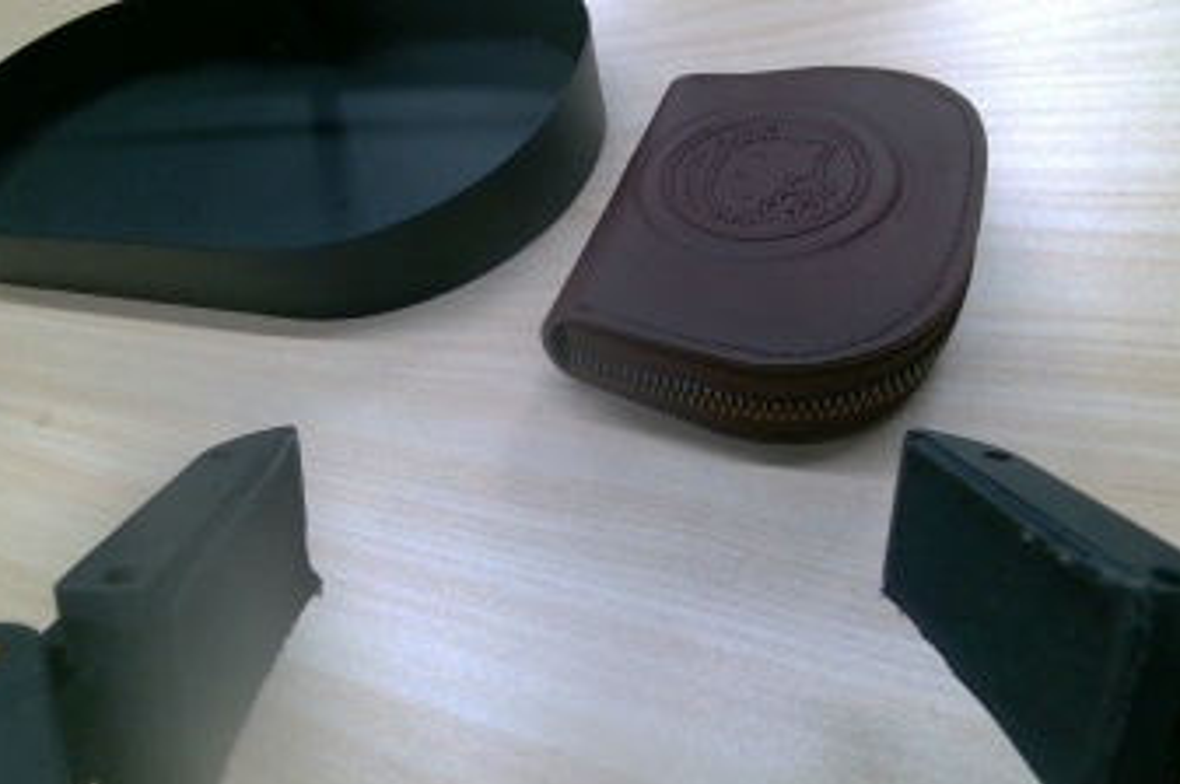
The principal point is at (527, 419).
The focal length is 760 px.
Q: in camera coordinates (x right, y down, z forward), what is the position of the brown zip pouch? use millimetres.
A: [49, -24, 161]
